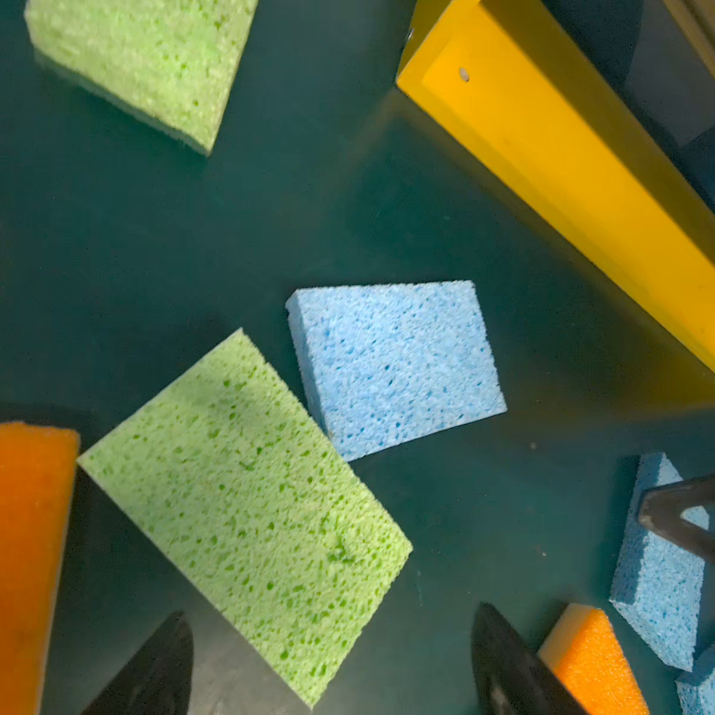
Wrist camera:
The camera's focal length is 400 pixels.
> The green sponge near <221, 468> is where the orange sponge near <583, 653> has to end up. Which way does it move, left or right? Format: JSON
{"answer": "left"}
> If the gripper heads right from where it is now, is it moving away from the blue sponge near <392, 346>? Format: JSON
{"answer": false}
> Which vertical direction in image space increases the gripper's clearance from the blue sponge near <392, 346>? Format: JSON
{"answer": "down"}
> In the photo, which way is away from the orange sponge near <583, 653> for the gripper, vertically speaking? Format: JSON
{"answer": "up"}
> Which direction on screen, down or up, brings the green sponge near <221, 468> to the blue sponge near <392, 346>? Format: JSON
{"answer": "up"}
